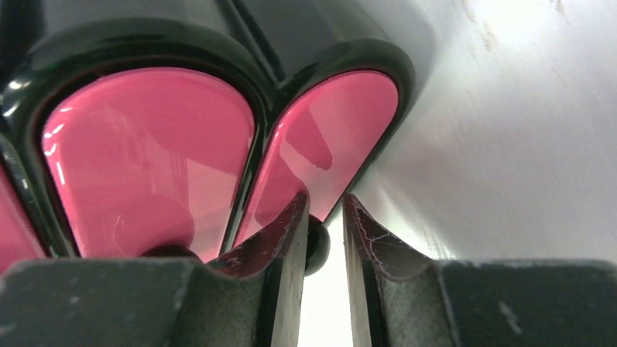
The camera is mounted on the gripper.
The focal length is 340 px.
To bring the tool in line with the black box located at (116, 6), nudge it left.
